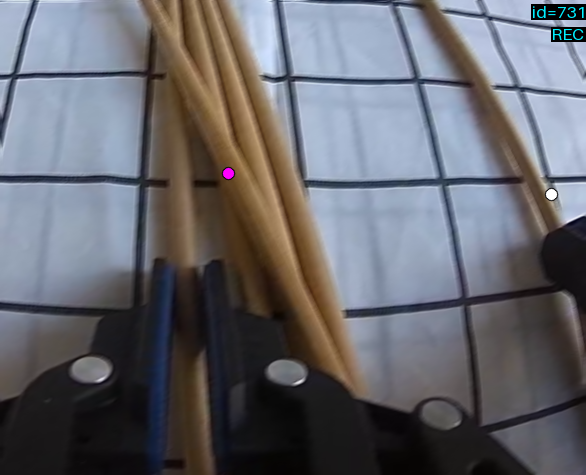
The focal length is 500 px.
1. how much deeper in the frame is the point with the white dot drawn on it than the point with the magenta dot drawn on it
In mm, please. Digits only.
28
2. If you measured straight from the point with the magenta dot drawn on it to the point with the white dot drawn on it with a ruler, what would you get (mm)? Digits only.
117
